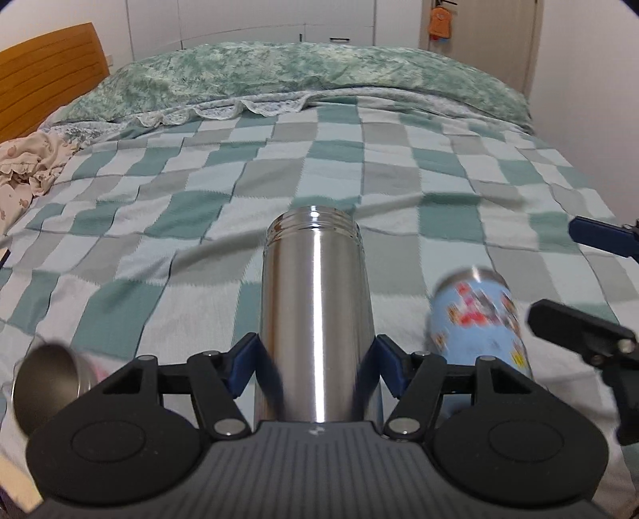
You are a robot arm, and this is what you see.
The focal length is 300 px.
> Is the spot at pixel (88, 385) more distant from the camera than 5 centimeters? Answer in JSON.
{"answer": true}
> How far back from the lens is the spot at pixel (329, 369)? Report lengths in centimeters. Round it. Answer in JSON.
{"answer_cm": 12}
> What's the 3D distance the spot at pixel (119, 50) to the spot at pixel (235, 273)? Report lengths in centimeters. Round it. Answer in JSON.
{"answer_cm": 224}
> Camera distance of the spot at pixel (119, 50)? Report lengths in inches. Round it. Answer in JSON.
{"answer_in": 52}
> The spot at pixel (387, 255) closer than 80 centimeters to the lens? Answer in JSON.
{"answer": true}
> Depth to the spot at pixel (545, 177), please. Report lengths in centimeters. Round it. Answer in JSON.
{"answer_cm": 50}
